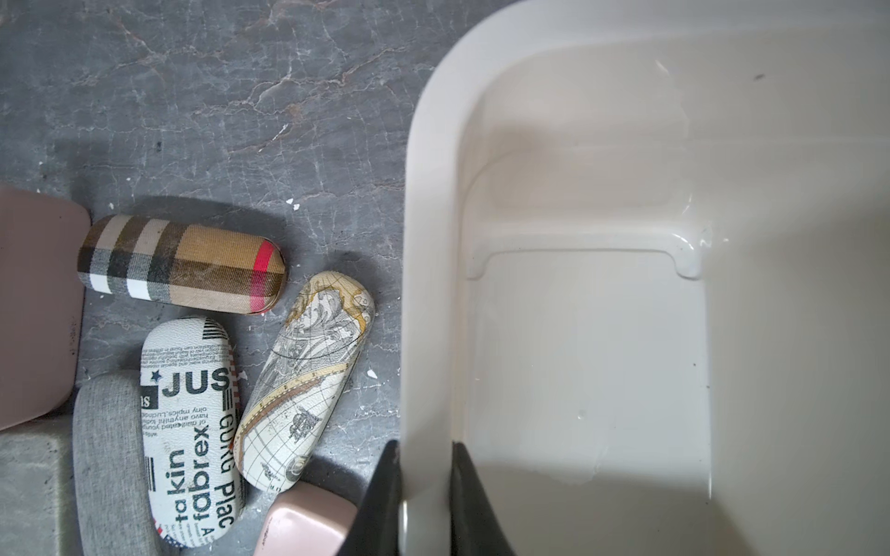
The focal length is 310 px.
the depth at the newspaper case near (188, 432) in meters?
0.226 meters
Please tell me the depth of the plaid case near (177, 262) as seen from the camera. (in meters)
0.226 meters
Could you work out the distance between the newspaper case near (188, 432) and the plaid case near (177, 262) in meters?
0.115 meters
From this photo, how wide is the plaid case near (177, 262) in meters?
0.056 meters
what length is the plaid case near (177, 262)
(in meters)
0.157 meters
